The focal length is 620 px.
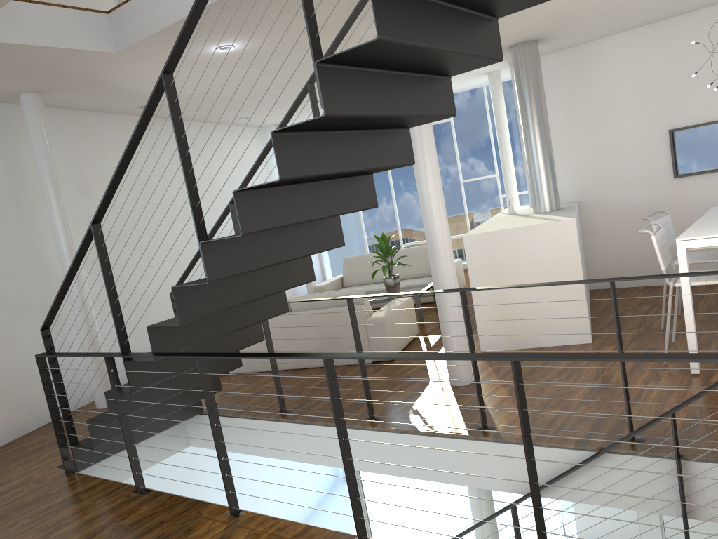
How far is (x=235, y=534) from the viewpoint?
8.15 ft

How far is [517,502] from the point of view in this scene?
113 inches

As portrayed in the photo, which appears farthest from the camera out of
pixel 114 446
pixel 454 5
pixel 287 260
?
pixel 114 446

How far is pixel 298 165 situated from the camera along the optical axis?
7.33ft

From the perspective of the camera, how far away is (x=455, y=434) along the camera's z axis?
307 centimetres

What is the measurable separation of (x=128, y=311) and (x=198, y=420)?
178 centimetres

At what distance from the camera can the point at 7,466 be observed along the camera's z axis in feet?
12.6

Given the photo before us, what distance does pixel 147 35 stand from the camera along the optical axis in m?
3.75

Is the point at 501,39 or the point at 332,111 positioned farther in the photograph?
the point at 501,39

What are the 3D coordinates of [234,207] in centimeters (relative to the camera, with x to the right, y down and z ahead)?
(-72, -46, 361)

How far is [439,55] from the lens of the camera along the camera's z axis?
221 cm

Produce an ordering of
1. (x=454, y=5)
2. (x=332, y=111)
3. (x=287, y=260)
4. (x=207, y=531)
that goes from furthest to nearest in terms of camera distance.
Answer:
(x=287, y=260), (x=207, y=531), (x=454, y=5), (x=332, y=111)

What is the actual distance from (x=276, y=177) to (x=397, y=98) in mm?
6418

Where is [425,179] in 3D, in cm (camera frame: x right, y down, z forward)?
(39, -62, 362)

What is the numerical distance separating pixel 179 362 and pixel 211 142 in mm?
4517

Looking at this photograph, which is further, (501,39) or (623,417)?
(501,39)

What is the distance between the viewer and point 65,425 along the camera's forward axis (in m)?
3.48

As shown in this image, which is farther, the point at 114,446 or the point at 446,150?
the point at 446,150

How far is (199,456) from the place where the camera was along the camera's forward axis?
6.20m

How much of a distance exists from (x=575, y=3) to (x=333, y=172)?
261cm

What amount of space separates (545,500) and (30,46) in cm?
406

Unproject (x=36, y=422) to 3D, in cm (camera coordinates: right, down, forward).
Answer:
(-238, 101, 459)

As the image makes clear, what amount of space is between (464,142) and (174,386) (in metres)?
6.18
